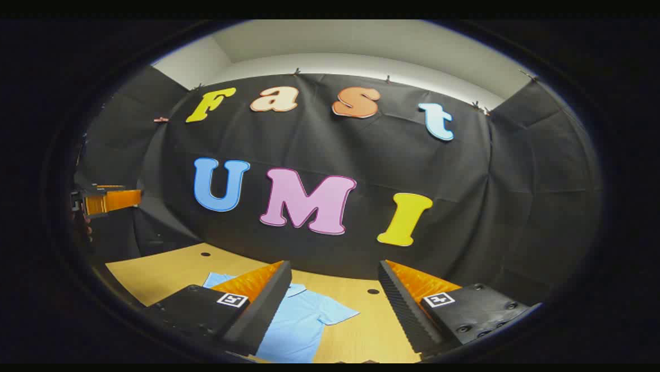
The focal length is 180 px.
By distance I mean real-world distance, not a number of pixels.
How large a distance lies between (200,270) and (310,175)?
744 millimetres

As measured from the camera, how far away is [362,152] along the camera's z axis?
0.709m

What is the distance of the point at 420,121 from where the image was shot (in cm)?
69.2

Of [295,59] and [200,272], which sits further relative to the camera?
[295,59]

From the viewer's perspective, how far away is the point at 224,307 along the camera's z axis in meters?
0.056

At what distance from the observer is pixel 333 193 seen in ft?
2.389

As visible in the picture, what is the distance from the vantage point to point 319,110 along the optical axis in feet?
2.349

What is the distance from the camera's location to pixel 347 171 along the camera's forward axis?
2.366 ft

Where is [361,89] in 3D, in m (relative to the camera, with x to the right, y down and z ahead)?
(0.140, -0.510, 0.706)

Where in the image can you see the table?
(160, 273)

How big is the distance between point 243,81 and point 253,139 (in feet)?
1.394

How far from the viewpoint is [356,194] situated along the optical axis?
0.728 metres

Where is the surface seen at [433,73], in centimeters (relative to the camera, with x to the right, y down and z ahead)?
(66.3, -84.1, 79.8)

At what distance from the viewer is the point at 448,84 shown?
789 millimetres

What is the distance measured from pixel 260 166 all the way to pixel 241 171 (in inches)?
3.82

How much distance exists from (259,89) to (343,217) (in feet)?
2.684
